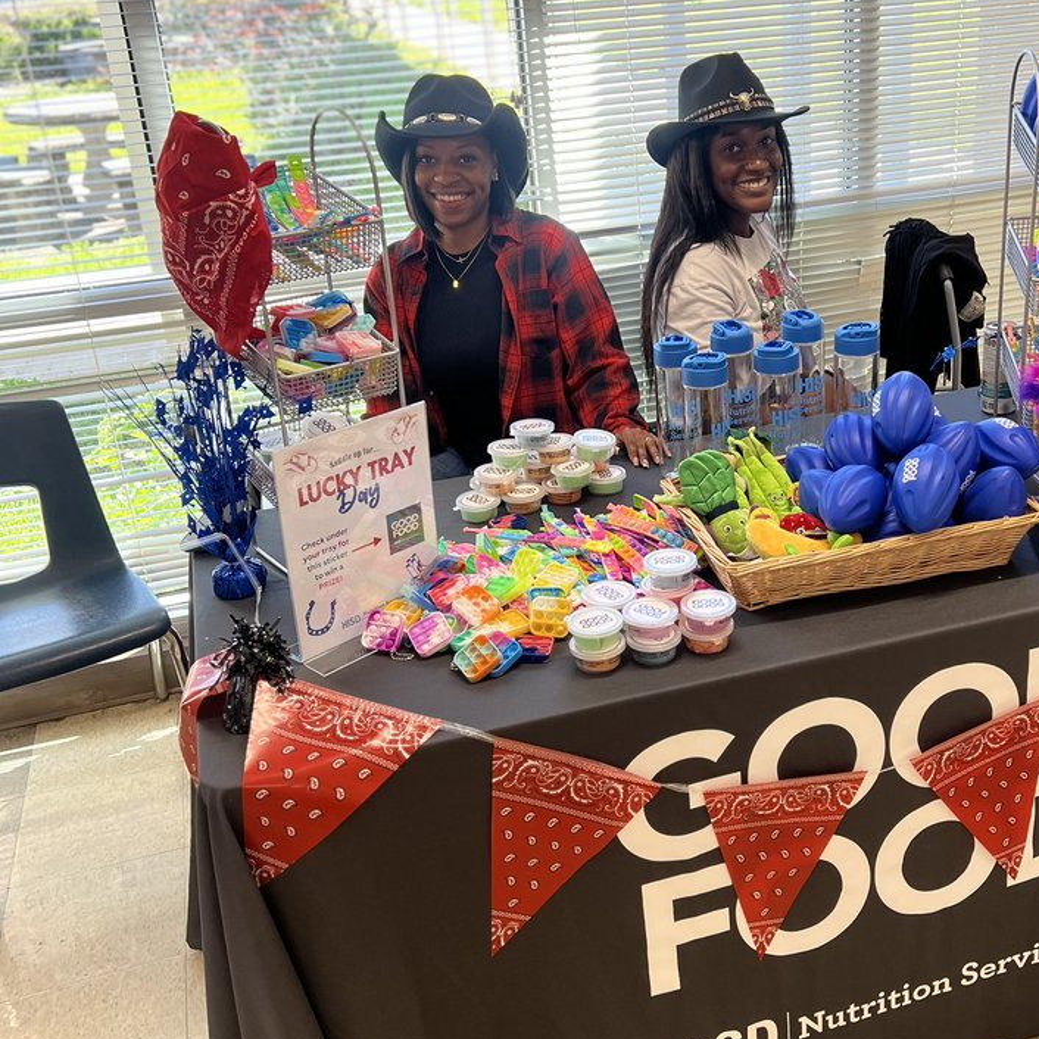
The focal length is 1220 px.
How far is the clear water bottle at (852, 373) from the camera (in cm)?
217.0
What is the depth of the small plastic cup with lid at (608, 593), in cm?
166.3
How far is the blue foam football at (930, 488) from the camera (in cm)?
163.3
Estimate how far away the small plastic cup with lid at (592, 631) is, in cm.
153.8
